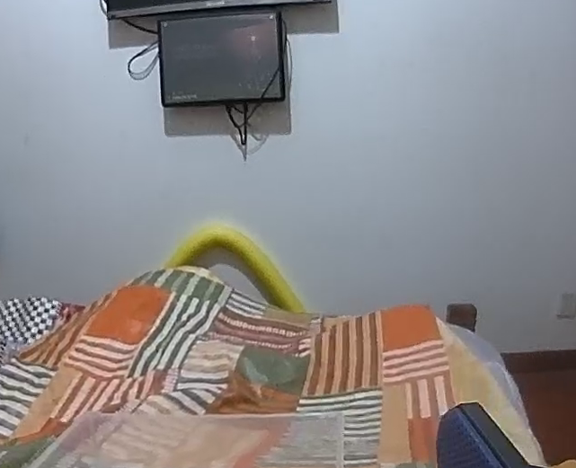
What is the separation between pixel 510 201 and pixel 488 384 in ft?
3.866

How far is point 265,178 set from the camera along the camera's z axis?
5.856ft

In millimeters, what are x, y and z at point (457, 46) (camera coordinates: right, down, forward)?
(562, -601, 1672)

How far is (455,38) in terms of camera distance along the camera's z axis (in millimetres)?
1667

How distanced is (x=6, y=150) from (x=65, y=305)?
2.836ft

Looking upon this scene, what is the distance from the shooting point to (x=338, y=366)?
85.9 centimetres

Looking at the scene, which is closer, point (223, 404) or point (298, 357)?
point (223, 404)

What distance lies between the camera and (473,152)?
68.55 inches

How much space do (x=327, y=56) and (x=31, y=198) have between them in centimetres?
112.7

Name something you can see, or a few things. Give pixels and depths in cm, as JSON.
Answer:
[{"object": "bed", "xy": [221, 344], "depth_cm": 86.5}]

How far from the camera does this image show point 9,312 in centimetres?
121.7

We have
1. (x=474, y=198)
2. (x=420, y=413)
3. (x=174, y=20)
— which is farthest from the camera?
(x=474, y=198)

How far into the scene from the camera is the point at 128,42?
1.709m

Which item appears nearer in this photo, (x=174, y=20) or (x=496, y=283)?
(x=174, y=20)

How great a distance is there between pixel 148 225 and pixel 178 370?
3.591 feet

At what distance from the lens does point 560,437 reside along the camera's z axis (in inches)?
56.53

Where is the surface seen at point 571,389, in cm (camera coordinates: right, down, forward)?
(100.5, 51.9, 170.9)

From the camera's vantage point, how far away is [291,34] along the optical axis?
1.686m
